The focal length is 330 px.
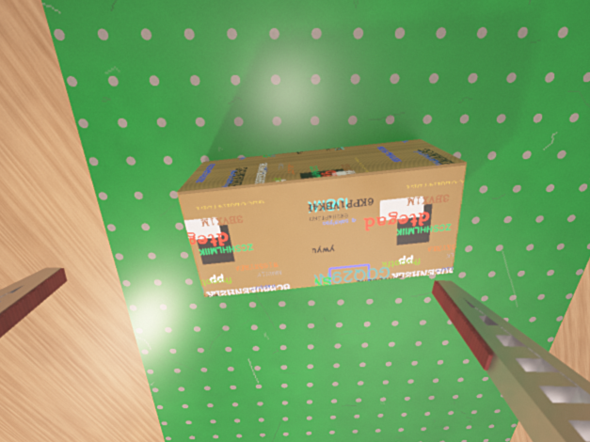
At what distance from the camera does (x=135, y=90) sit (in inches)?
5.51

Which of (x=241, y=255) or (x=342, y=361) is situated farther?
(x=342, y=361)

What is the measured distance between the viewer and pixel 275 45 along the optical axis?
0.135 meters

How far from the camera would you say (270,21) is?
0.131 m

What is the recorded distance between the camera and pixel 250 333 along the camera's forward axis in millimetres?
199

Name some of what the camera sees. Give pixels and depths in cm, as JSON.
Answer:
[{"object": "box", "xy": [324, 216], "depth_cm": 12.0}]

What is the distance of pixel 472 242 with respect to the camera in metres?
0.177

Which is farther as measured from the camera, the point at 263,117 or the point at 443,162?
the point at 263,117

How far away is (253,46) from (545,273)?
0.650 feet

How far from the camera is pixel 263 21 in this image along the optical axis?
131 mm

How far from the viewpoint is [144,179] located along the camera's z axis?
15.6cm

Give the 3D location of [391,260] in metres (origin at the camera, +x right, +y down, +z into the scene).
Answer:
(0.038, 0.016, 0.129)

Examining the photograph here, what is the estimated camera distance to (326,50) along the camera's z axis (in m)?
0.136

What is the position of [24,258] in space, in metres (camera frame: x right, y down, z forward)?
(-0.144, 0.020, 0.174)

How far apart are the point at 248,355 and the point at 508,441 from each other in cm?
21.9

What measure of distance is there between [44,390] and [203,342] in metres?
0.117

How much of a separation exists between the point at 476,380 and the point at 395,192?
0.601 feet

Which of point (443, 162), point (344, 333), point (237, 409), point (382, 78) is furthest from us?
point (237, 409)
